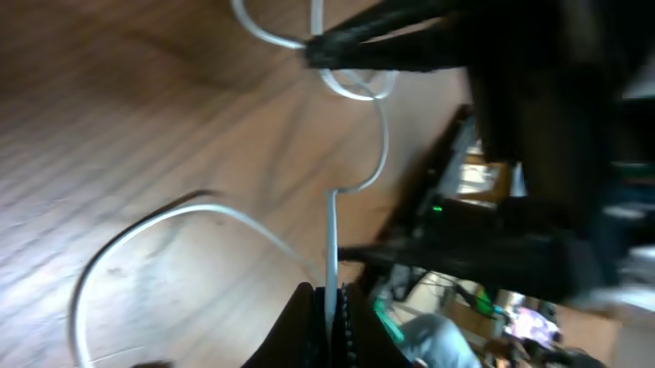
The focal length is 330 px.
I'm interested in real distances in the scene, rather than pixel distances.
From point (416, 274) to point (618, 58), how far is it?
31.3 centimetres

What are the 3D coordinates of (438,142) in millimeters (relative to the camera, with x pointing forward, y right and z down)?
(455, 148, -57)

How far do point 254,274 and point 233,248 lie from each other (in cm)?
2.9

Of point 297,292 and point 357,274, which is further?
point 357,274

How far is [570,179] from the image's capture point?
94 millimetres

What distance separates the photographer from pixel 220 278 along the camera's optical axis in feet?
0.65

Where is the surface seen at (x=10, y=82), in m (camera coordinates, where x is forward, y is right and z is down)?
(0.110, -0.107, -0.034)

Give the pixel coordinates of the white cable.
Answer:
(331, 239)

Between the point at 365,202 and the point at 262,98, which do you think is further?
the point at 365,202

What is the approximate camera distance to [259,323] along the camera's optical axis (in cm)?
23.3

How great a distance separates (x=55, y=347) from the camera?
0.444ft

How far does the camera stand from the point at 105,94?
0.435 feet

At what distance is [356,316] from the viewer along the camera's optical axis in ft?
0.24

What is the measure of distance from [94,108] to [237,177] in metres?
0.08

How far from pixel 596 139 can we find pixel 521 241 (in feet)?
0.12

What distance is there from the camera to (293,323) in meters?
0.07

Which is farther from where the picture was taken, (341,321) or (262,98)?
(262,98)

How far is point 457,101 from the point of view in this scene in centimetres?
48.7
